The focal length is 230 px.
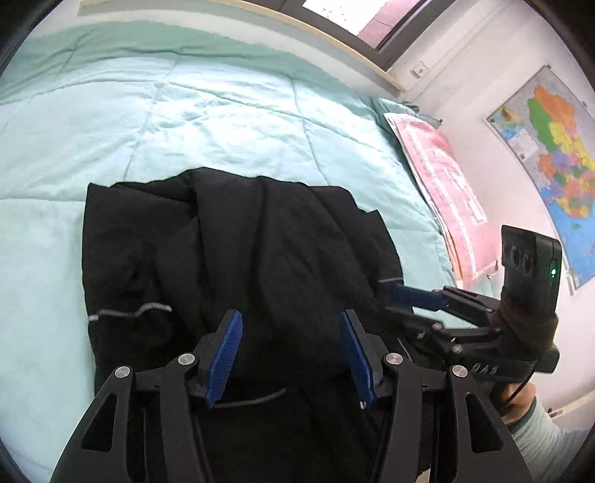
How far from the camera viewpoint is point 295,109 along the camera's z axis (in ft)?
1.809

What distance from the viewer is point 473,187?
807 mm

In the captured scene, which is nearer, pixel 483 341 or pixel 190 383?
pixel 190 383

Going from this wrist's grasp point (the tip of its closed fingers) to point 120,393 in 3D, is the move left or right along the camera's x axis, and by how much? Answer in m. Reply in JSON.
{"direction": "left", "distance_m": 0.058}

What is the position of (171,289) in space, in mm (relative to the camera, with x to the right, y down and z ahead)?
(-108, 33, 181)

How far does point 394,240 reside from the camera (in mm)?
499

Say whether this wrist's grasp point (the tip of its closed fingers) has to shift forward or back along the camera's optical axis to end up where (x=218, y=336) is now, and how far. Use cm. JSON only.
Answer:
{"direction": "back", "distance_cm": 3.9}

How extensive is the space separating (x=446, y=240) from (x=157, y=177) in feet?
2.569

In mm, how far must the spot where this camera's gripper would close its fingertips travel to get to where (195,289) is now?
104

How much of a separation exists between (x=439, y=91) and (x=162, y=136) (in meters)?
1.158

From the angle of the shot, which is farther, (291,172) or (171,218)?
(291,172)

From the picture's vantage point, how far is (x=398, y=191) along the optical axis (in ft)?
2.087

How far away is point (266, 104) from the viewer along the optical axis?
0.493m

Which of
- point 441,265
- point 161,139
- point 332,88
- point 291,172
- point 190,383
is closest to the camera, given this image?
point 190,383

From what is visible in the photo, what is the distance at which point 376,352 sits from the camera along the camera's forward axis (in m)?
0.083

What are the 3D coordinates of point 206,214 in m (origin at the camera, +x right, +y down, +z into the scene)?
(-0.087, -0.037, 0.215)

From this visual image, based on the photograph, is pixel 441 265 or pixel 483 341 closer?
pixel 483 341

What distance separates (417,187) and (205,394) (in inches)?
34.33

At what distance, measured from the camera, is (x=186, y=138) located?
13.10 inches

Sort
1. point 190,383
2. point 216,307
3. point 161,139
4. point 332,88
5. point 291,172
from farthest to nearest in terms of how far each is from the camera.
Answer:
point 332,88 > point 291,172 > point 161,139 > point 216,307 > point 190,383

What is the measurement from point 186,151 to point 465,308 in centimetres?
40.8

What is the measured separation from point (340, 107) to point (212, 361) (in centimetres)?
87.2

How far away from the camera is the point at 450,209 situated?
0.646m

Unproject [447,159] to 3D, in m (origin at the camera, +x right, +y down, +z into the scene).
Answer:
(0.615, -0.371, 0.721)

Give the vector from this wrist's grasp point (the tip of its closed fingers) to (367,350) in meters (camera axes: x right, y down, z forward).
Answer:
(0.029, 0.005, -0.048)

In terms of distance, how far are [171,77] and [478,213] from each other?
1059 millimetres

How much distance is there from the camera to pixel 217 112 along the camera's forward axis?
39.8 cm
